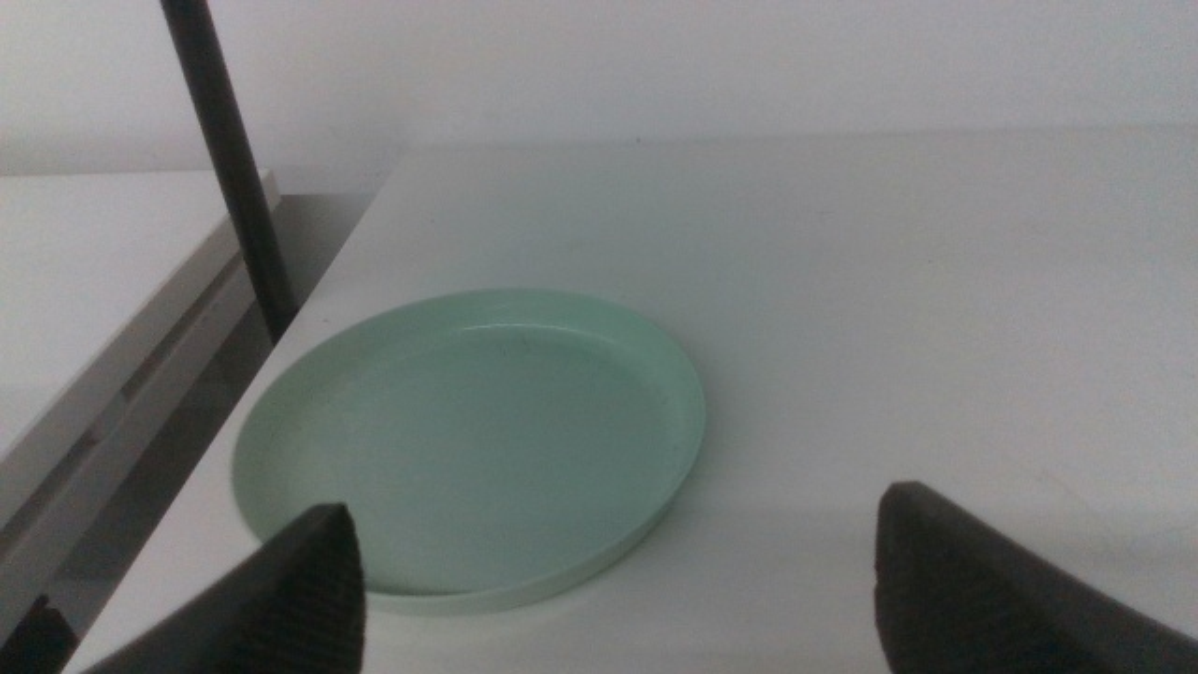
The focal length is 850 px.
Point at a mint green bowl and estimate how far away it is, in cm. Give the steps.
Location: (489, 414)
Endpoints: (236, 452), (697, 452)
Apparent size = 697 - 236 = 461 px
Actual size ≈ 18.2 cm
Depth = focal length · actual size / apparent size = 850 · 18.2 / 461 = 33.6 cm
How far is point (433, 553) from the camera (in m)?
0.30
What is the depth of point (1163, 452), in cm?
32.5
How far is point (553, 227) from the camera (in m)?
0.53
